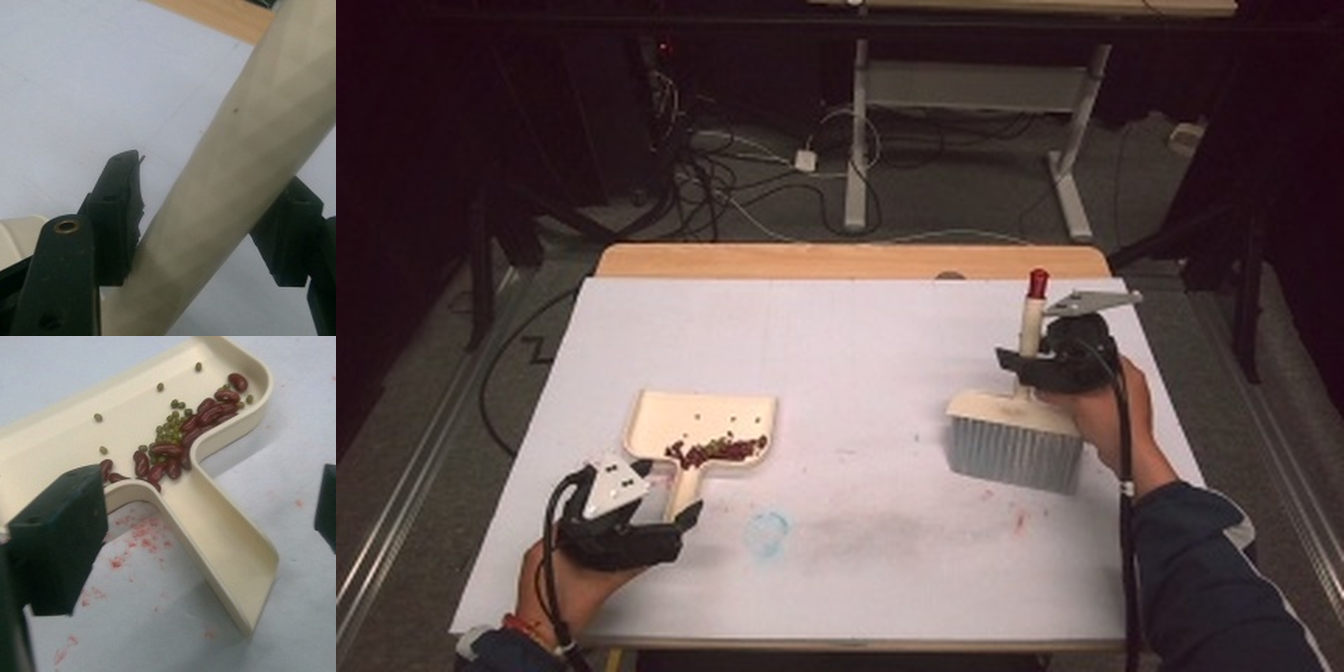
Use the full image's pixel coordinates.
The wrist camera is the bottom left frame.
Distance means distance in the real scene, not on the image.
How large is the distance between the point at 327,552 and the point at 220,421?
9.2 centimetres

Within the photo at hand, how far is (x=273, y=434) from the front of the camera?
17.1 centimetres

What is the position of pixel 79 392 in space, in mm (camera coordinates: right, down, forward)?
(-61, -77, 217)

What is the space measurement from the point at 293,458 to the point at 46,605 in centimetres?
13.8

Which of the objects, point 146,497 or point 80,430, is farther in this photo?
point 80,430

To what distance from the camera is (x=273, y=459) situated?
16.2cm

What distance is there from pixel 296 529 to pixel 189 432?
80 millimetres

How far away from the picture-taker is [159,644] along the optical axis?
12.5 cm

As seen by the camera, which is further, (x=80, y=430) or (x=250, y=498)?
(x=80, y=430)

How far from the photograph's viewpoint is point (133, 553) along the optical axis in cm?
14.8

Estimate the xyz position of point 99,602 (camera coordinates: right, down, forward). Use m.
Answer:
(-0.030, 0.044, 0.138)

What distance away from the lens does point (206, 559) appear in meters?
0.13

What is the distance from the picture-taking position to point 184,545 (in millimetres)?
144

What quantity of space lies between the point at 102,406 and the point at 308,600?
6.62 inches

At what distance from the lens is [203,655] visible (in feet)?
0.39

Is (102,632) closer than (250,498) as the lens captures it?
Yes

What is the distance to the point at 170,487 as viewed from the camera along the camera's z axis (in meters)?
0.16
